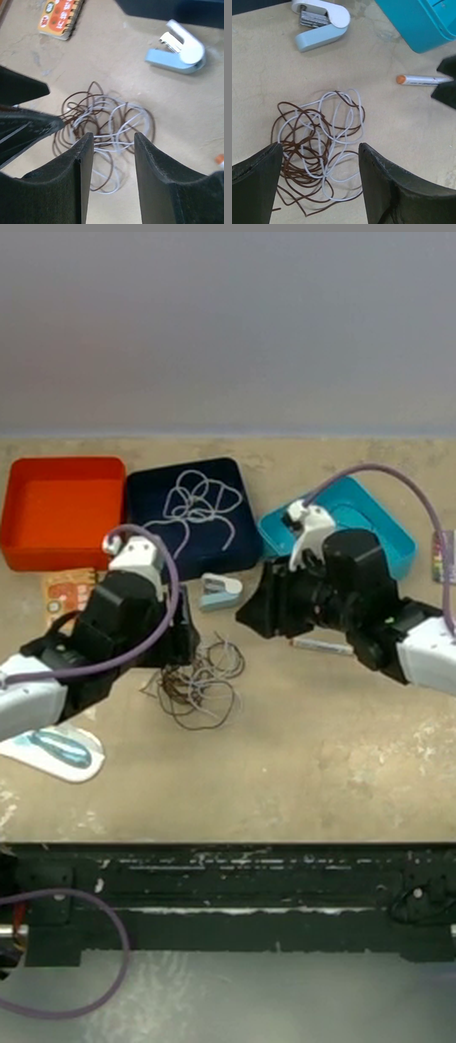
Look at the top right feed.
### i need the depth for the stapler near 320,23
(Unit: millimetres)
It's 227 millimetres away.

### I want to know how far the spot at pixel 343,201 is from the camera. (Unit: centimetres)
Close to 24.9 centimetres.

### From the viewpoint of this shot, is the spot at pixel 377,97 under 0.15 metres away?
no

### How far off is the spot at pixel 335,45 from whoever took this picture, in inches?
About 10.0 inches.

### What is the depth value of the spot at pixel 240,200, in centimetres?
I'd say 7.5 centimetres.

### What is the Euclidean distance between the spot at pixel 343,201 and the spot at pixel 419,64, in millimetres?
Roughly 222 millimetres.

